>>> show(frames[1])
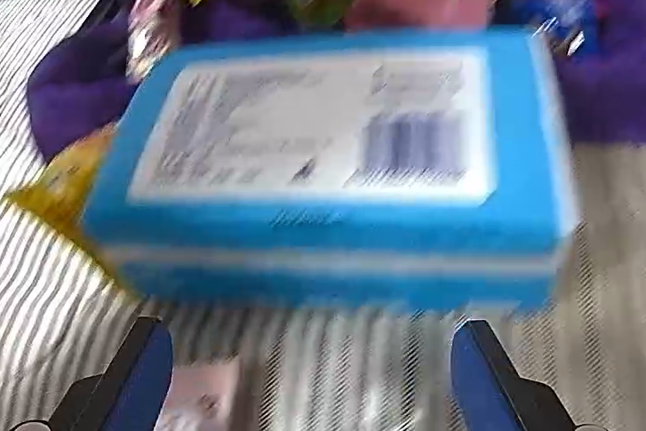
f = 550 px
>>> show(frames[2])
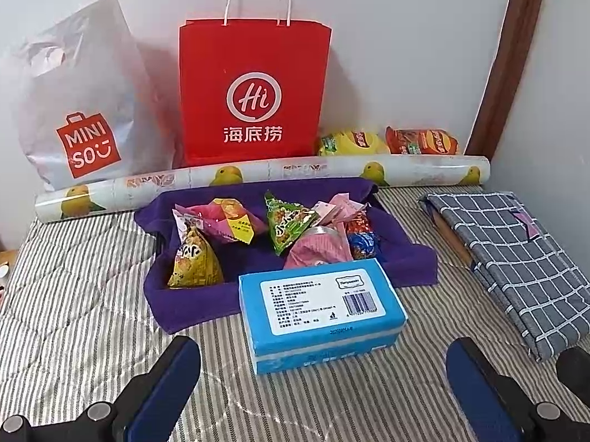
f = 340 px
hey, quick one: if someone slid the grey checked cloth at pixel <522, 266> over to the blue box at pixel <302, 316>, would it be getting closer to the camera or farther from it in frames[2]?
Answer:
closer
